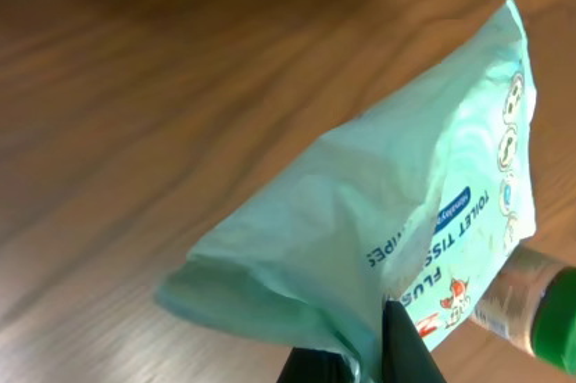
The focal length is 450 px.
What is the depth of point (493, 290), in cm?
31.0
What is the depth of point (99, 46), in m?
0.16
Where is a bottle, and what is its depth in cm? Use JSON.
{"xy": [548, 304], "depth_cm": 28.3}
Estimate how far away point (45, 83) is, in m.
0.15
